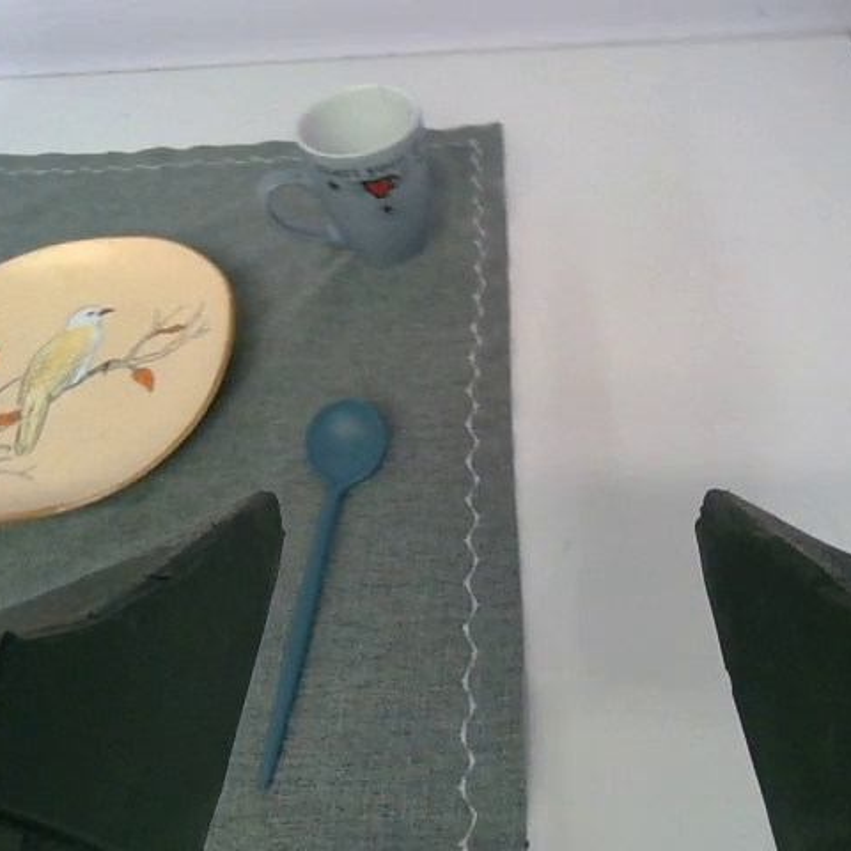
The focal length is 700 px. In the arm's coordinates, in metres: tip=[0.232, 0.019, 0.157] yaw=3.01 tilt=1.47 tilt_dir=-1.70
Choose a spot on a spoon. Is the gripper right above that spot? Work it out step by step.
Spoon: pixel (346, 438)
Going straight down, the gripper lands at: (521, 678)
Error right in the image ≈ -0.083 m
Error up in the image ≈ 0.116 m
Image right, in the arm's axes = (cos(yaw), sin(yaw)) = (cos(3.01), sin(3.01)) = (-0.991, 0.131)
Image up, in the arm's axes = (-sin(yaw), cos(yaw)) = (-0.131, -0.991)
Move = error right × image right + error up × image up = -0.083 × (-0.991, 0.131) + 0.116 × (-0.131, -0.991) = (0.067, -0.126) m
New position = tip + move = (0.232, 0.019) + (0.067, -0.126) = (0.299, -0.107) m
Length of the move = √(0.067² + (-0.126)²) = 0.143 m
Lined up (within 0.02 m)? 0.143 ≥ 0.02, so no
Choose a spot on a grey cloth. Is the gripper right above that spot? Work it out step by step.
Grey cloth: pixel (378, 772)
Going straight down, the gripper lands at: (521, 678)
Error right in the image ≈ -0.056 m
Error up in the image ≈ -0.035 m
Image right, in the arm's axes = (cos(yaw), sin(yaw)) = (cos(3.01), sin(3.01)) = (-0.991, 0.131)
Image up, in the arm's axes = (-sin(yaw), cos(yaw)) = (-0.131, -0.991)
Move = error right × image right + error up × image up = -0.056 × (-0.991, 0.131) + (-0.035) × (-0.131, -0.991) = (0.060, 0.027) m
New position = tip + move = (0.232, 0.019) + (0.060, 0.027) = (0.292, 0.046) m
Length of the move = √(0.060² + 0.027²) = 0.066 m
Lined up (within 0.02 m)? 0.066 ≥ 0.02, so no
